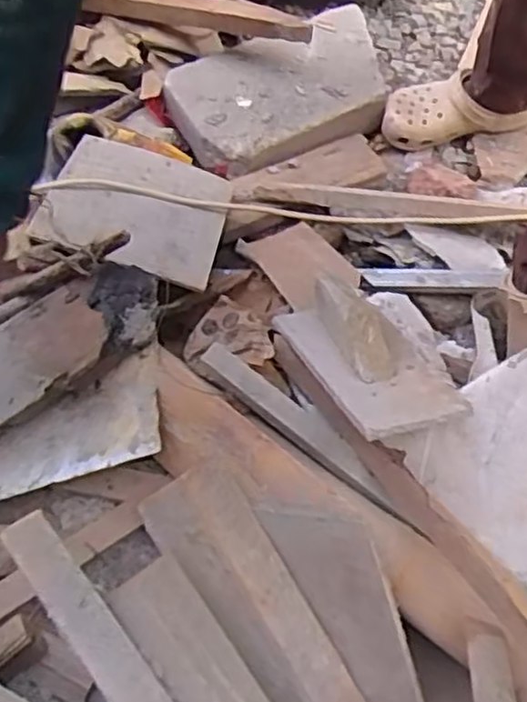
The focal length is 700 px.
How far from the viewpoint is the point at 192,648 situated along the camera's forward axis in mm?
512

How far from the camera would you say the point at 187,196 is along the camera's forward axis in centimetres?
84.3

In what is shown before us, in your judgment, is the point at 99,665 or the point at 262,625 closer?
the point at 99,665

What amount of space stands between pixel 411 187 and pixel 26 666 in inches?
27.07

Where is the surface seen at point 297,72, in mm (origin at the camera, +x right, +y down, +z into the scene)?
(48, -401, 962)

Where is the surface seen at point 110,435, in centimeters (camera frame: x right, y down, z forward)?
(-14.1, 7.4, 67.8)

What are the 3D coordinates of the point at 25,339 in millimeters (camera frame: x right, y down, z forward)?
(-227, -15, 687)

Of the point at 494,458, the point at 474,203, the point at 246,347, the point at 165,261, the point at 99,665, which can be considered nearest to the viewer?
the point at 99,665

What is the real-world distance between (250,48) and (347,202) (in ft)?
1.012

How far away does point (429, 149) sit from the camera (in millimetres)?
989

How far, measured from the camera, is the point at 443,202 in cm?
90.3

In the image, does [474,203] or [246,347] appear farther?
[474,203]

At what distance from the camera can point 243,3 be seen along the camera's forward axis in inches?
39.24

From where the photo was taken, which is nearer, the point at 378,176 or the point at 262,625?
the point at 262,625

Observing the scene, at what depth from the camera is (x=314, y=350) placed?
0.733 meters

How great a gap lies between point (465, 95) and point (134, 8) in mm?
486

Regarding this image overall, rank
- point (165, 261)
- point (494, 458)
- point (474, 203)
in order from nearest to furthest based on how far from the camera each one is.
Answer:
point (494, 458) < point (165, 261) < point (474, 203)

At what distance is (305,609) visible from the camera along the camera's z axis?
23.77 inches

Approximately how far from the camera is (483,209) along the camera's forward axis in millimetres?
882

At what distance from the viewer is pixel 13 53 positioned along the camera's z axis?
1.279 feet

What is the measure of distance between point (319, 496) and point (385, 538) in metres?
0.063

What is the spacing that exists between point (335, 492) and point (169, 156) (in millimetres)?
483

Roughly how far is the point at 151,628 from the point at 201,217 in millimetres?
454
